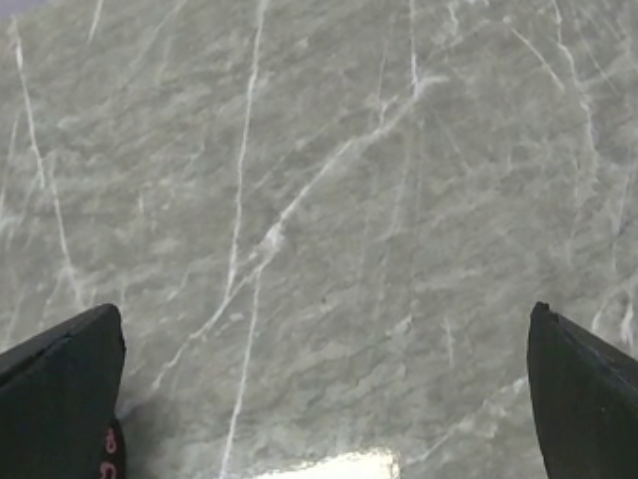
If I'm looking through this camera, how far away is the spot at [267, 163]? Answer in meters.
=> 0.497 meters
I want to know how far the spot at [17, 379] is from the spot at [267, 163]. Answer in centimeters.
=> 39.9 centimeters
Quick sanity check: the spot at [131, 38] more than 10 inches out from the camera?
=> yes
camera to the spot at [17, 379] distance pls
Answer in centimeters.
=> 10.5 centimeters
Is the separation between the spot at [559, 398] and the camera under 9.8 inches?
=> yes
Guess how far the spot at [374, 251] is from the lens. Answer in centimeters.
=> 45.0 centimeters
